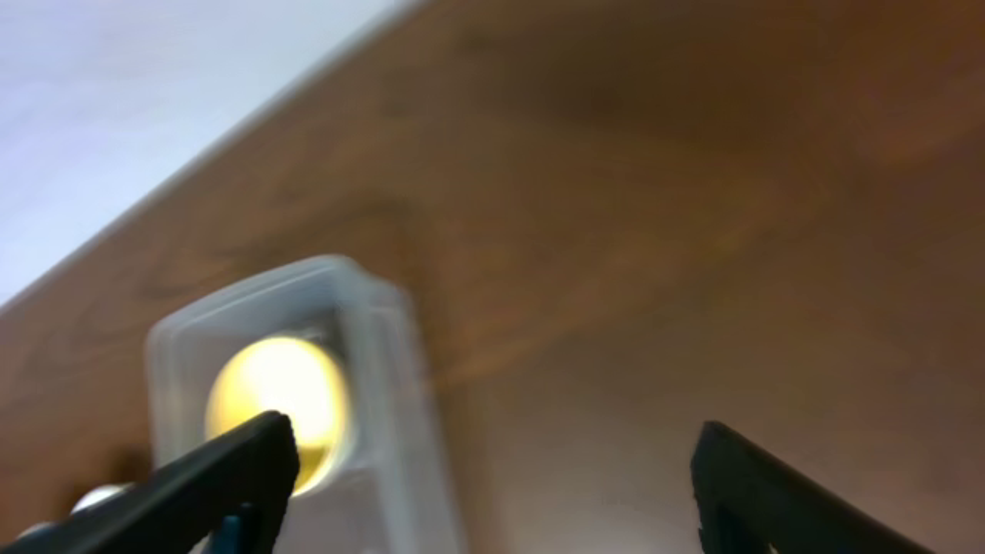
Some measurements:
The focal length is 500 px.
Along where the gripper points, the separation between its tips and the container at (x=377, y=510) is 21.7 centimetres.
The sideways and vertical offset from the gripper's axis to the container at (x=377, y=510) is 9.1 centimetres left and 27.2 centimetres down.
